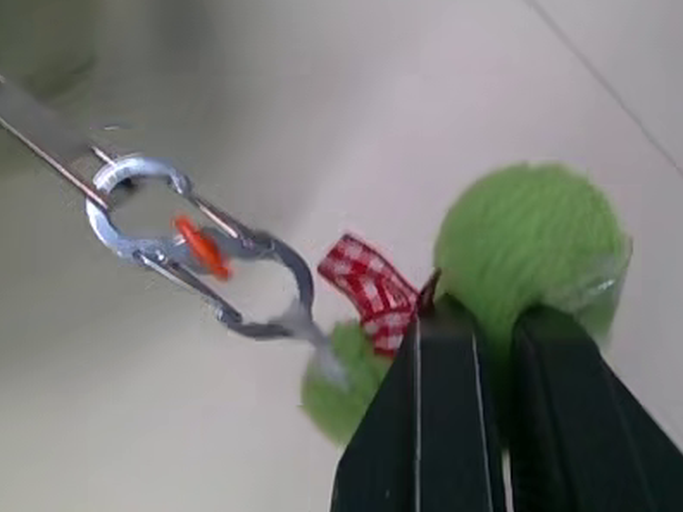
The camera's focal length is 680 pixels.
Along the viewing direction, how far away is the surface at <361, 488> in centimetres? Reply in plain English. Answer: The depth of the surface at <361, 488> is 6.3 cm.
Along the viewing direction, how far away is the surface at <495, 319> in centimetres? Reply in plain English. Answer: The depth of the surface at <495, 319> is 8.7 cm.
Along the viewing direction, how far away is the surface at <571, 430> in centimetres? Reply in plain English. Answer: The depth of the surface at <571, 430> is 6.5 cm.
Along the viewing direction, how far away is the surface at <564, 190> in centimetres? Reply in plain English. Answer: The depth of the surface at <564, 190> is 9.2 cm.
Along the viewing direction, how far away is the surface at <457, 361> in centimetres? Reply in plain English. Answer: The depth of the surface at <457, 361> is 7.4 cm.
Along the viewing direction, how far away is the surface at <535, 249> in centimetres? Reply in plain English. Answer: The depth of the surface at <535, 249> is 8.8 cm.
